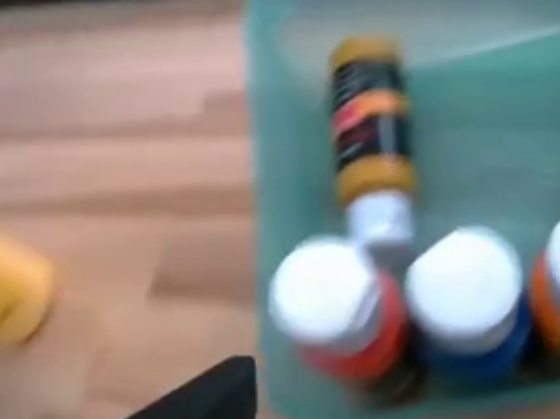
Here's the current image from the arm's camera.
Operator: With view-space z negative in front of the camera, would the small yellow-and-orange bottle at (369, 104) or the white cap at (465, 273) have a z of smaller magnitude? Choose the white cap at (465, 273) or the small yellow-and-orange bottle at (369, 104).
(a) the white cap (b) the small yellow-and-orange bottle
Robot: a
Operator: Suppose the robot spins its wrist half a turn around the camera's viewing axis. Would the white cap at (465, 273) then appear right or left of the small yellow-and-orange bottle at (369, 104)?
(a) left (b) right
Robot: a
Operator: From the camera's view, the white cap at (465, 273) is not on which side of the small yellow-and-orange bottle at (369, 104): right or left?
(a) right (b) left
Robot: b
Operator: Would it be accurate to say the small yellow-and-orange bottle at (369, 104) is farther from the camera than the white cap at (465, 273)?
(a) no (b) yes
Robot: b
